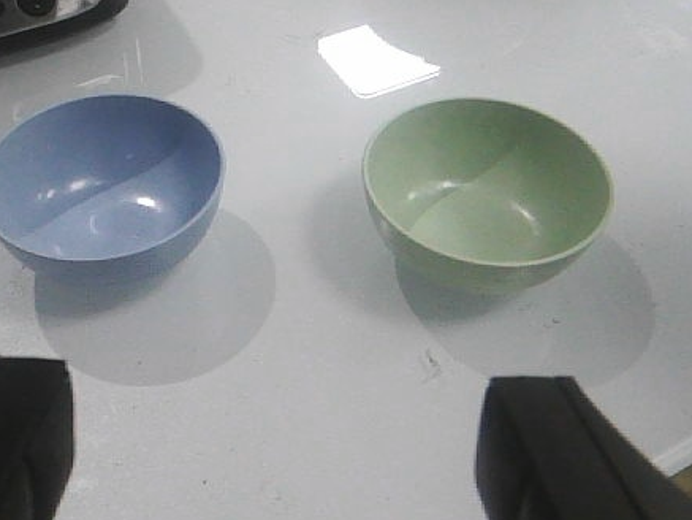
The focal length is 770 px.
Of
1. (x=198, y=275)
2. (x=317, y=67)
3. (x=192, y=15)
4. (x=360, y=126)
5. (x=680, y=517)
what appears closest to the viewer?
(x=680, y=517)

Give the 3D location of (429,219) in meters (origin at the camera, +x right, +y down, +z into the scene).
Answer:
(0.052, -0.025, 0.485)

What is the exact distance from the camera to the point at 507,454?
0.334ft

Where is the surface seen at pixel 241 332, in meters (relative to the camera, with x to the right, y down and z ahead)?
(-0.058, 0.040, 0.425)

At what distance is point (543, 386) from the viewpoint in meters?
0.11

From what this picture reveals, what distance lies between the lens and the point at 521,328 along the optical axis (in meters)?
0.44

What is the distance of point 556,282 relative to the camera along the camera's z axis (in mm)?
458

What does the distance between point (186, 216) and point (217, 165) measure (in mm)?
45

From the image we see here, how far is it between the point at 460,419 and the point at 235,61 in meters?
0.33

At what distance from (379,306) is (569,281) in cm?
11.2

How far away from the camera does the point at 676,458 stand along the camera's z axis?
1.288 feet

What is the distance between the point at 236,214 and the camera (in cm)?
48.3

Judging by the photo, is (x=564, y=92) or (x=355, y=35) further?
(x=355, y=35)

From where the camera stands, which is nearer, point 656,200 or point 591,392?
point 591,392

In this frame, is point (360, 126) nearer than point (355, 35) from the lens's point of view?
Yes

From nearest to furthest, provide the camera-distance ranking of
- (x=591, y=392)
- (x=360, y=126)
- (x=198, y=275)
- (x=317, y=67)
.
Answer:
(x=591, y=392), (x=198, y=275), (x=360, y=126), (x=317, y=67)

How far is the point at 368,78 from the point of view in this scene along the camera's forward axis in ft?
1.90

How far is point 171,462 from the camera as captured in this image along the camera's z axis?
37.3cm

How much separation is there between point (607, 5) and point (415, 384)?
407 mm

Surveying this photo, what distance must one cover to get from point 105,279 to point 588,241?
245 millimetres

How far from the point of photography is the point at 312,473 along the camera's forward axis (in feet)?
1.23

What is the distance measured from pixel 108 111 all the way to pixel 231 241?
0.11m

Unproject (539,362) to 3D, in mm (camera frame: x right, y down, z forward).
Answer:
(102, 54, 422)
